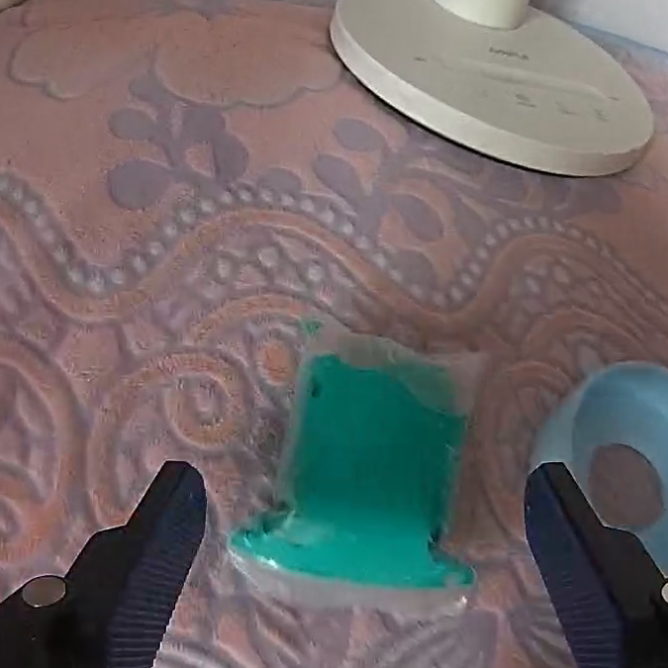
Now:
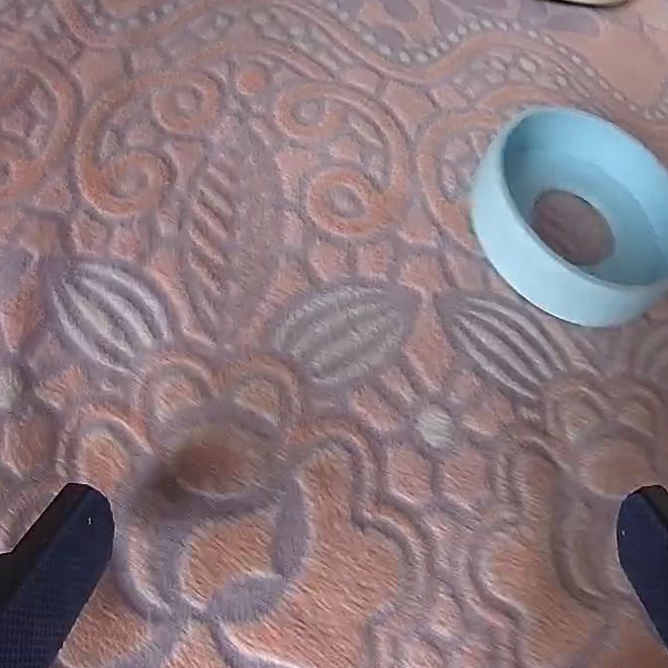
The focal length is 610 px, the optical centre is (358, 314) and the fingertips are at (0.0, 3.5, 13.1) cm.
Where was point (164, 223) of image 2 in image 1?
[219, 581]
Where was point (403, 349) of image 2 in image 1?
out of view
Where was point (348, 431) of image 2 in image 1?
out of view
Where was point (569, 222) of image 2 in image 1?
[621, 479]
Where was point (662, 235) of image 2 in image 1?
out of view
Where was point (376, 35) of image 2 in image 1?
[403, 268]
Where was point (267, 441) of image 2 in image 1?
out of view
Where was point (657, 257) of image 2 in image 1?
out of view
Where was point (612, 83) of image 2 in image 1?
[642, 278]
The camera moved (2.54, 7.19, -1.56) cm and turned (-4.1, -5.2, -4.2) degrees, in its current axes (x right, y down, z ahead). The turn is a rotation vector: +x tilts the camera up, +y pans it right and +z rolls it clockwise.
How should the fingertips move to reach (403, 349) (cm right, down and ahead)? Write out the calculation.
Match in image 1: out of view, so can't triangulate
Estimated depth ≈ 14.4 cm
Right of the camera = (x - centre x) * depth / focal length = (403 - 358) * 14.4 / 610 = 1.1 cm
Down from the camera = (y - centre y) * depth / focal length = (349 - 314) * 14.4 / 610 = 0.8 cm
From the fingertips = (right, down, depth) - fingertips = (1.1, 0.8, 14.4) - (0.0, 3.5, 13.1) = (1.1, -2.7, 1.3) cm
Between the fingers? no
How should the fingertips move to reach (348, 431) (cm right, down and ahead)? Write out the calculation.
Match in image 1: out of view, so can't triangulate
Estimated depth ≈ 13.3 cm
Right of the camera = (x - centre x) * depth / focal length = (348 - 358) * 13.3 / 610 = -0.2 cm
Down from the camera = (y - centre y) * depth / focal length = (431 - 314) * 13.3 / 610 = 2.6 cm
From the fingertips = (right, down, depth) - fingertips = (-0.2, 2.6, 13.3) - (0.0, 3.5, 13.1) = (-0.2, -0.9, 0.2) cm
Between the fingers? yes
